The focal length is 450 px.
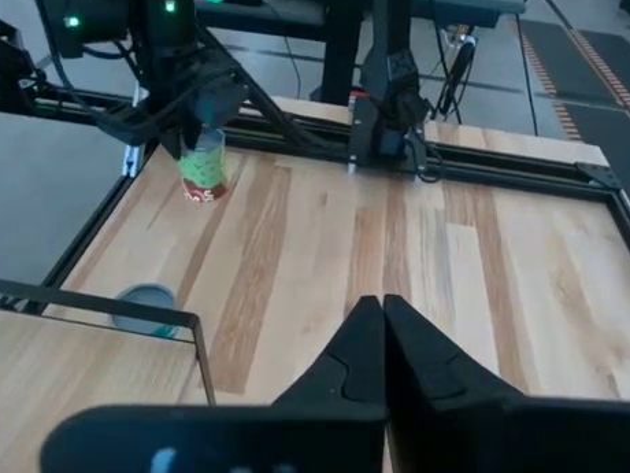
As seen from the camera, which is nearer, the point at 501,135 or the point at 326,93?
the point at 501,135

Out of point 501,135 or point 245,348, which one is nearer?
point 245,348

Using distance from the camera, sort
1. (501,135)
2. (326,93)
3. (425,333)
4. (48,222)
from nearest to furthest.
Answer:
1. (425,333)
2. (501,135)
3. (326,93)
4. (48,222)

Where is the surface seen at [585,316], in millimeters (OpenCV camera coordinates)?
(338, 99, 535)

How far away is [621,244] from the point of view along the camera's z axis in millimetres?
637

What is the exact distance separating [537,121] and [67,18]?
9.946 ft

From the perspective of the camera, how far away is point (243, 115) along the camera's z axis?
0.78m

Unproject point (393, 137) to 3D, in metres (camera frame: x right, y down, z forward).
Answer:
(0.123, -0.153, 0.688)

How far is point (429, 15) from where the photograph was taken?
3.141 ft

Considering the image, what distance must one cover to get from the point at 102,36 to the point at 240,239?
27.0 cm

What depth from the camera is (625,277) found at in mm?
588

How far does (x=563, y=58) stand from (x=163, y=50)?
4.19m

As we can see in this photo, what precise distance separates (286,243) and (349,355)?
51.4 centimetres

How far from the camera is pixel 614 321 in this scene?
0.53 metres

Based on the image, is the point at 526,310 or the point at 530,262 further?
the point at 530,262

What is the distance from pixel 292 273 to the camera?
547mm

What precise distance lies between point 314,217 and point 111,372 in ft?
1.25

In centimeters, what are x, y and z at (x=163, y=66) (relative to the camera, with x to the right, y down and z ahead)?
(-15.5, -17.4, 46.1)

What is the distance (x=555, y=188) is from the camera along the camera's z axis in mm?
713

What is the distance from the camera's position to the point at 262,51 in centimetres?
289.0

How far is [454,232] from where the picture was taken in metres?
0.63

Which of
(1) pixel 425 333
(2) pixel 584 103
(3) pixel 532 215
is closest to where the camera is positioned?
(1) pixel 425 333

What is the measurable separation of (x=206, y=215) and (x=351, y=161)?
25.1 cm
